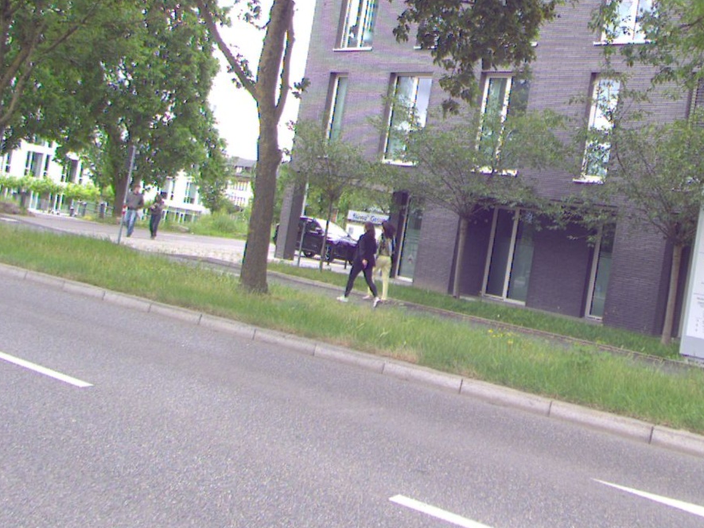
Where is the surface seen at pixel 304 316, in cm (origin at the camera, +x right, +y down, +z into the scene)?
(-59, 65, 1062)

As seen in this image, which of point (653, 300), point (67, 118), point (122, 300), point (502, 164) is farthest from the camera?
point (67, 118)

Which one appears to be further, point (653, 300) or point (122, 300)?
point (653, 300)

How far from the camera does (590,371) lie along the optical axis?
8.33 meters

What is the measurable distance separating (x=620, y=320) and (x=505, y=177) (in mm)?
4398

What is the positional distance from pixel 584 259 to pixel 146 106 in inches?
849

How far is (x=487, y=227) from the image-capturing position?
23.0 metres

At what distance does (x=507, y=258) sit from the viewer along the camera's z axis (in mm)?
24108

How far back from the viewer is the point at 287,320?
33.9 feet

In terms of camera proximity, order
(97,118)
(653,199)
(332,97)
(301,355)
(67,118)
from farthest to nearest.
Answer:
1. (97,118)
2. (67,118)
3. (332,97)
4. (653,199)
5. (301,355)

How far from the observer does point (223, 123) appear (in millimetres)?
40489

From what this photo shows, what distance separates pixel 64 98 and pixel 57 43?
1687cm

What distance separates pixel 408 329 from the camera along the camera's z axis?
11335mm

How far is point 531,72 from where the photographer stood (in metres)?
10.9

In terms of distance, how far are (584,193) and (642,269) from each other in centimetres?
315

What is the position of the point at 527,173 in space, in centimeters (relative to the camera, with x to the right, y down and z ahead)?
(465, -232, 2043)

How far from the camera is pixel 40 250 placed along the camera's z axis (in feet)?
54.5

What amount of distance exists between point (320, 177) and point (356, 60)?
221 inches

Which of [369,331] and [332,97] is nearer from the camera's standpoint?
[369,331]

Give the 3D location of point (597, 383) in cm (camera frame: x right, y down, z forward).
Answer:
(251, 119, 780)

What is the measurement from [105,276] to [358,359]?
19.2 feet

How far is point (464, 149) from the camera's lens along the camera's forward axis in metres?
18.7

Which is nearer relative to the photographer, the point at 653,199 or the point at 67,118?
the point at 653,199
